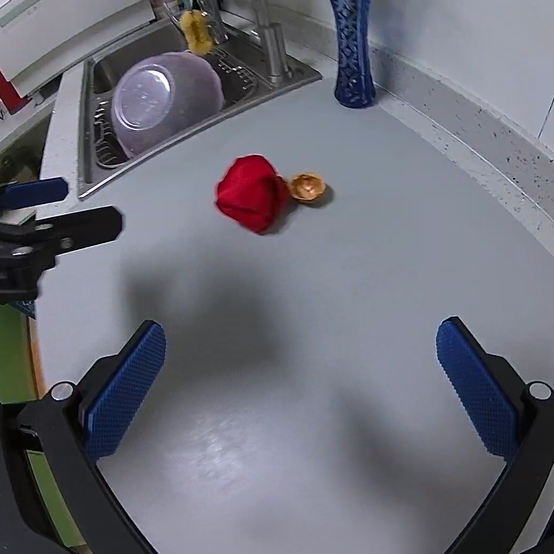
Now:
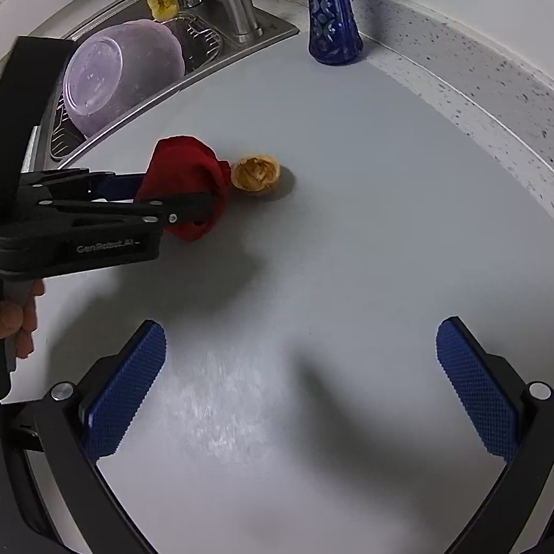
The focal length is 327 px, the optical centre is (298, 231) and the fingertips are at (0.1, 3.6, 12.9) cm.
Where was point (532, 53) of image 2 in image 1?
[498, 102]
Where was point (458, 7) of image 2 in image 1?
[449, 68]
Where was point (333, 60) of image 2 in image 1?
[354, 104]
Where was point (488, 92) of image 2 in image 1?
[469, 132]
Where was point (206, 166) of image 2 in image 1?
[273, 179]
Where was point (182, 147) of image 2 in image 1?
[256, 163]
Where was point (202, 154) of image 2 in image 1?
[270, 169]
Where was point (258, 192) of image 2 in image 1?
[308, 200]
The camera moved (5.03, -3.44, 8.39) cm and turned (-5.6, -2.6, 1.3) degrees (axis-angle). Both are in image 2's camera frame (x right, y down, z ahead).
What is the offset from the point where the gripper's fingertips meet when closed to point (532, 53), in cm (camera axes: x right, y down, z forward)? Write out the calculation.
In image 1: (498, 102)
Lens distortion: too large to triangulate
Depth by eye ≈ 16.1 cm
Right of the camera ≈ 16.6 cm
Down from the camera ≈ -12.6 cm
Offset = (right, down, depth) − fingertips = (16.6, -12.6, 16.1) − (0.1, 3.6, 12.9) = (16.5, -16.2, 3.2) cm
Is that point where the fingertips would close? no
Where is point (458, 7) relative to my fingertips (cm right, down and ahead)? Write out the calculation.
In image 1: (449, 68)
Lens distortion: too large to triangulate
Depth by eye ≈ 19.4 cm
Right of the camera ≈ 12.9 cm
Down from the camera ≈ -18.1 cm
Offset = (right, down, depth) − fingertips = (12.9, -18.1, 19.4) − (0.1, 3.6, 12.9) = (12.8, -21.7, 6.5) cm
Is that point where the fingertips would close? no
